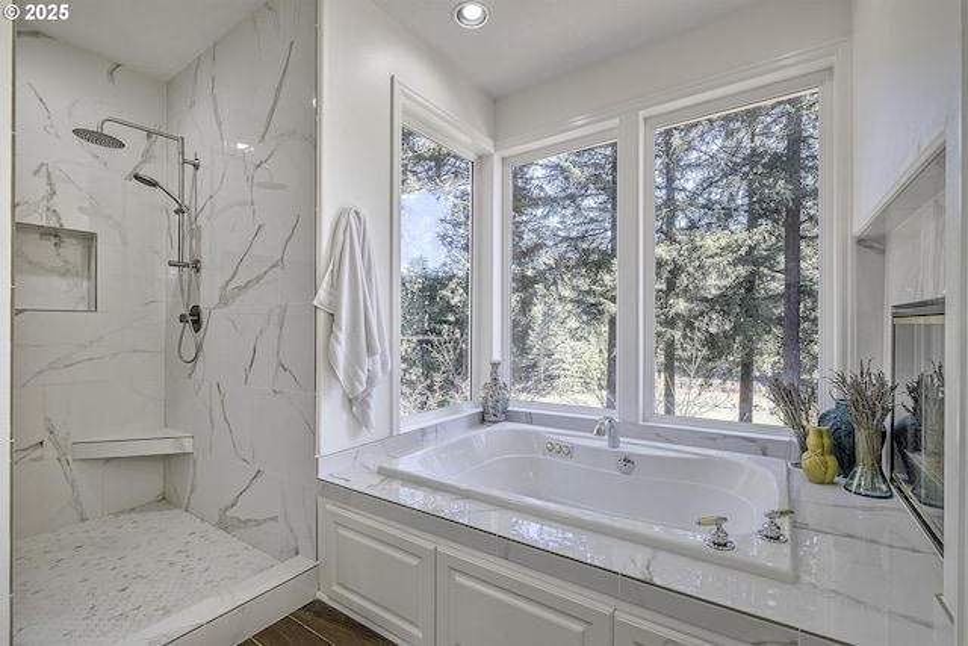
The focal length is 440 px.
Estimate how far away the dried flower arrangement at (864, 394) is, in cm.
156.5
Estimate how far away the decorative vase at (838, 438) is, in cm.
175.5
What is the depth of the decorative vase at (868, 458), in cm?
158.2
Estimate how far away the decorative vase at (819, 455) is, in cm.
173.3
